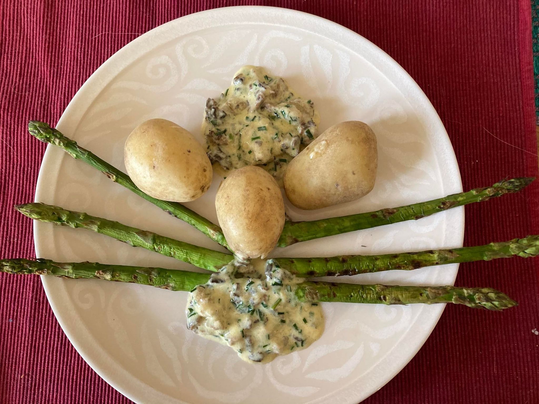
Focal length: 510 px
[INFO] the asparagus tip at (484, 299) camera range: 32.0 cm
[INFO] farther object (the boiled potato at (250, 212) | the spot at (114, 205)): the spot at (114, 205)
[INFO] Distance (the boiled potato at (250, 212), the asparagus tip at (484, 299)): 15.9 cm
[INFO] the creamy sauce at (254, 311) distance from viewpoint: 32.5 cm
[INFO] depth of the spot at (347, 233): 34.6 cm
[INFO] camera depth of the spot at (202, 116): 35.3 cm
